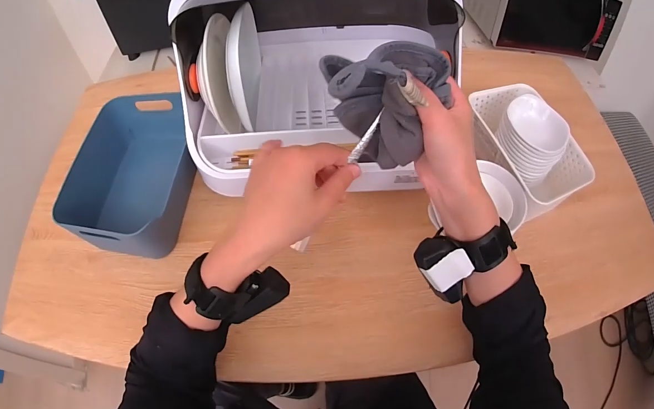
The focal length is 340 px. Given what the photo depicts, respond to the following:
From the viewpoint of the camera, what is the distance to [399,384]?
0.599 m

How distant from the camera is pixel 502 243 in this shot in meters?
0.287

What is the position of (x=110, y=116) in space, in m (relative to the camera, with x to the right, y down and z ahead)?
(-0.351, -0.141, 0.463)

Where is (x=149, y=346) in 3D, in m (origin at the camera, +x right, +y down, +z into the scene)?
(-0.171, 0.146, 0.287)

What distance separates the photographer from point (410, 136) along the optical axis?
0.942 ft

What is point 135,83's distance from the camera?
25.67 inches

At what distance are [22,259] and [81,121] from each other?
0.331m

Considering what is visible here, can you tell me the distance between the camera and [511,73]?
0.648 metres

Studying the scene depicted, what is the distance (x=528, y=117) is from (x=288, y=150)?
366 mm

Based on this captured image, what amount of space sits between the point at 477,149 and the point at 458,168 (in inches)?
9.28

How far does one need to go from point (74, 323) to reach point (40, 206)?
26.0 centimetres

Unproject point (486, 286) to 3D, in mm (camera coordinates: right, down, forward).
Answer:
(164, 85, 315)

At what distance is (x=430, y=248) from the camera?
0.301 m

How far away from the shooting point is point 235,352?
0.379 m

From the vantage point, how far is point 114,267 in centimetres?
42.6

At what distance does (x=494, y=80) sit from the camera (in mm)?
629
